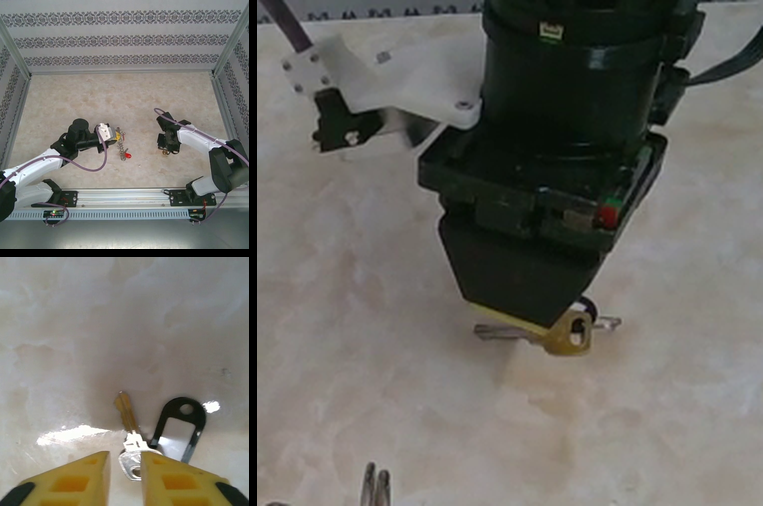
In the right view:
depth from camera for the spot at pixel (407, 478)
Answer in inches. 12.2 inches
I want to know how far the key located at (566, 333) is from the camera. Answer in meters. 0.335 meters
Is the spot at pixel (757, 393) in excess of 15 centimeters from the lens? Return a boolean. True
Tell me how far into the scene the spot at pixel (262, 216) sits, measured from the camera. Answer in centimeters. 44.9 centimeters
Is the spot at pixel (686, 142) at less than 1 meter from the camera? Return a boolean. True
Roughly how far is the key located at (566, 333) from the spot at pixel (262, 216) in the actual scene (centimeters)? 21.0 centimeters
